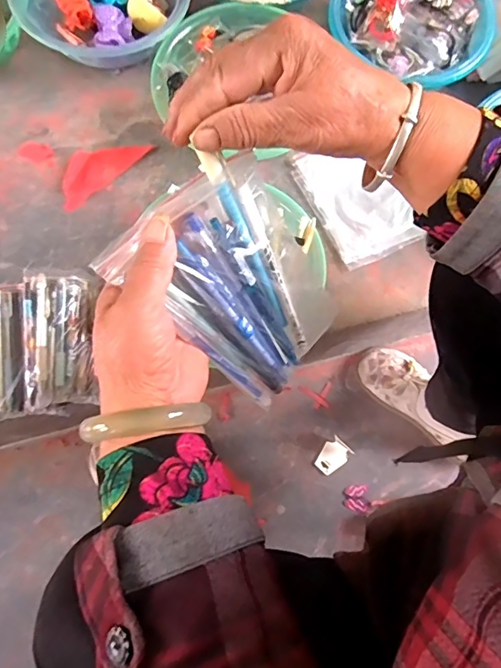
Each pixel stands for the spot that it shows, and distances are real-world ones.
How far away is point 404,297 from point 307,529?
0.382 m

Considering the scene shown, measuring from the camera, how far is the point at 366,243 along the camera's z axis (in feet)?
2.120

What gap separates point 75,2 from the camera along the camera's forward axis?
68.8 centimetres

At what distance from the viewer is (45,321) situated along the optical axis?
1.881ft

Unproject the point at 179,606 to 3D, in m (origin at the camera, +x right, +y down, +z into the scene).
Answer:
(-0.034, 0.132, 0.232)

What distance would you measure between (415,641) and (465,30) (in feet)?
2.443

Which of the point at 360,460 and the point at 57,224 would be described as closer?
the point at 57,224

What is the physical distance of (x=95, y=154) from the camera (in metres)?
0.699

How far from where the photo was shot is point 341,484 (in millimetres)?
748

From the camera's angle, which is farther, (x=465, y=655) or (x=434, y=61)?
(x=434, y=61)

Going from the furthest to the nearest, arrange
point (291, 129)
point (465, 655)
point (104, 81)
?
point (104, 81) → point (291, 129) → point (465, 655)

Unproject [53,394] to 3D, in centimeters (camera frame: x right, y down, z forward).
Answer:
(-22.7, 7.0, 56.9)

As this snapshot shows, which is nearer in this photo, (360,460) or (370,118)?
(370,118)

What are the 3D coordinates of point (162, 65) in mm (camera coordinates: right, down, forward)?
(-114, -353, 642)

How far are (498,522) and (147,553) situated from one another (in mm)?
175

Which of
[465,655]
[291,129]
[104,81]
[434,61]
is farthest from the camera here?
[104,81]

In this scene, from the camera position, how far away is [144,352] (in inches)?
10.29

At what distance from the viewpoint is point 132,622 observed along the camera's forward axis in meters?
0.231

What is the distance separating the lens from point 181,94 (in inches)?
10.78

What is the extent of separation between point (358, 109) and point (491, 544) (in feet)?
0.745

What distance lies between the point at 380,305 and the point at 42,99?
1.897 ft

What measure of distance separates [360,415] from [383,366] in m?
0.092

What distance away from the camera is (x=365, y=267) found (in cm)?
64.1
